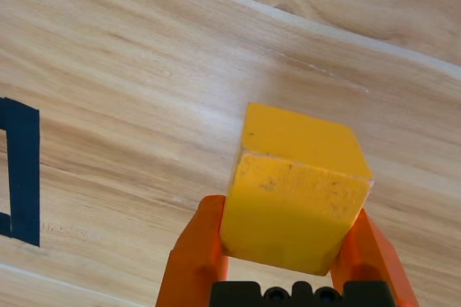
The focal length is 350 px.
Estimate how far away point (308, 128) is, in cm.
12.5
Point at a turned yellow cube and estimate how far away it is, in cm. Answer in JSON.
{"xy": [301, 183], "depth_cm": 10.6}
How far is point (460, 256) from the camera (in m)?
0.215
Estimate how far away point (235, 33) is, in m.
0.167
